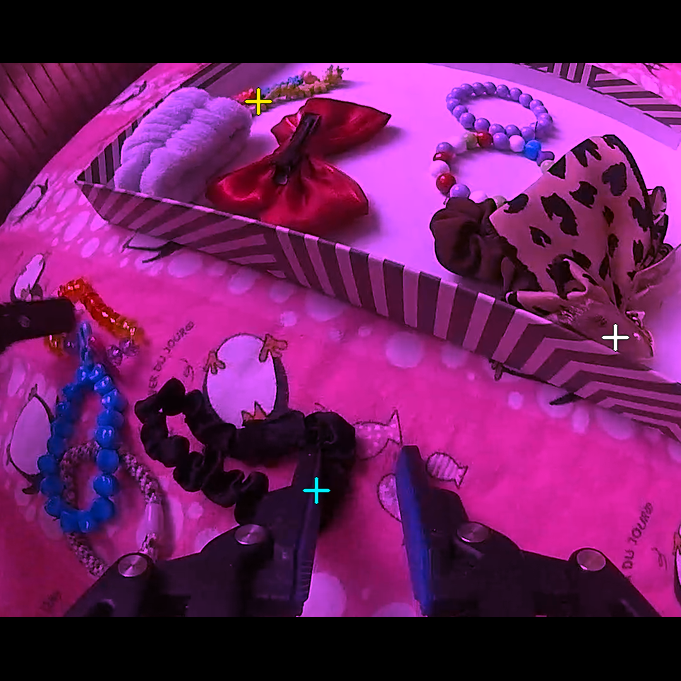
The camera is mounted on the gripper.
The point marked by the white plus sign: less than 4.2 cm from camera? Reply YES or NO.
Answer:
NO
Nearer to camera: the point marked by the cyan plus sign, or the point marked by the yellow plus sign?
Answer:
The point marked by the cyan plus sign
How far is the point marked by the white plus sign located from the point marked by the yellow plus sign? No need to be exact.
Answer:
25 cm
